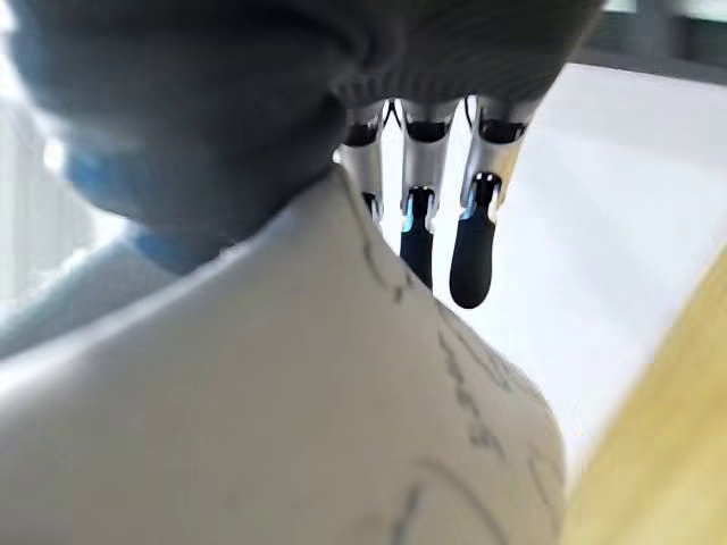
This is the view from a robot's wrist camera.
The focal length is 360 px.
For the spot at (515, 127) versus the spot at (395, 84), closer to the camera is the spot at (395, 84).
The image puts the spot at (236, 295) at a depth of 0.05 metres.
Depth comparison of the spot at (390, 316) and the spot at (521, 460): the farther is the spot at (521, 460).
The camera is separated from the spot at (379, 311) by 0.07 metres.
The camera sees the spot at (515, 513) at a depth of 0.08 metres.
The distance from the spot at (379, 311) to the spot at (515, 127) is 0.08 metres.
